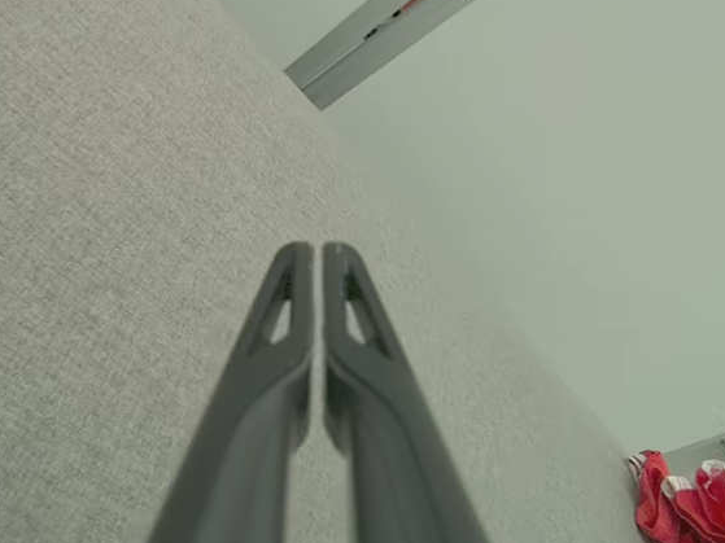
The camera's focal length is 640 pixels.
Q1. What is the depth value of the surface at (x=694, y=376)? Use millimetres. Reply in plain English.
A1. The surface at (x=694, y=376) lies at roughly 1117 millimeters from the camera.

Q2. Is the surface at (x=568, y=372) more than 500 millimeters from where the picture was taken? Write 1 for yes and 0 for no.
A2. 1

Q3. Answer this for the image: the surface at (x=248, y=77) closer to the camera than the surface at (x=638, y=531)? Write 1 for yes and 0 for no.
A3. 1

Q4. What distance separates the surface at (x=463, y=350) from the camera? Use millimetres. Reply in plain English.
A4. From where the picture was taken, the surface at (x=463, y=350) is about 439 millimeters away.

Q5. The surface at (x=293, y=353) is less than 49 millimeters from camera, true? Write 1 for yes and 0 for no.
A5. 0

